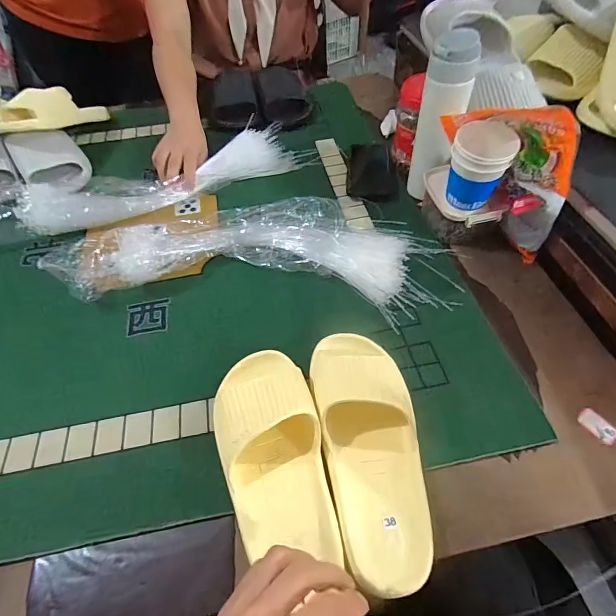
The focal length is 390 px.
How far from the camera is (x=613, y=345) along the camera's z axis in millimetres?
467

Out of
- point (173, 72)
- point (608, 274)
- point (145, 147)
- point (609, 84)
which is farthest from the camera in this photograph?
point (145, 147)

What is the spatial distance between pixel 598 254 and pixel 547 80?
1.156ft

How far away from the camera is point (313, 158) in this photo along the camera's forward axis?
0.745 metres

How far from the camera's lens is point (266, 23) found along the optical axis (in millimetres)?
941

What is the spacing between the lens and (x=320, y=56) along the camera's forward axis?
118.3cm

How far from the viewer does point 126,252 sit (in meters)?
0.511

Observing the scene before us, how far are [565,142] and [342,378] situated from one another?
13.89 inches

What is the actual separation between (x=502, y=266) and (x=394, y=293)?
172 millimetres

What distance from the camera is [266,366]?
427 mm

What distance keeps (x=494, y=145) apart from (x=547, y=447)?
1.164 ft

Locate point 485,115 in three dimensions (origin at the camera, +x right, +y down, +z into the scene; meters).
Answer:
(0.216, -0.235, 0.472)

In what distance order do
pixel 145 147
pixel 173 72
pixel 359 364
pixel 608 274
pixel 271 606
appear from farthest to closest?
pixel 145 147, pixel 173 72, pixel 608 274, pixel 359 364, pixel 271 606

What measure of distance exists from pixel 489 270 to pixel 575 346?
0.140m

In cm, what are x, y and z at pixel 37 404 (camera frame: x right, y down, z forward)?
(-42.4, 15.1, 60.9)

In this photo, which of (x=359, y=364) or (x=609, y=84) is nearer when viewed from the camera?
(x=359, y=364)

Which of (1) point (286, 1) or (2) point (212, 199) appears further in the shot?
(1) point (286, 1)

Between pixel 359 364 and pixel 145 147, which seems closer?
pixel 359 364

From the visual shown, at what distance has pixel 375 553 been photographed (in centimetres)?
33.4

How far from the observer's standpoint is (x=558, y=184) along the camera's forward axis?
0.465 meters

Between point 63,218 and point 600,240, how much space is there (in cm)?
76.2

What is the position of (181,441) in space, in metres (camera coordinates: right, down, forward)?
(-0.137, 0.145, 0.422)

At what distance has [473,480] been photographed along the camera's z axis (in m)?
0.387
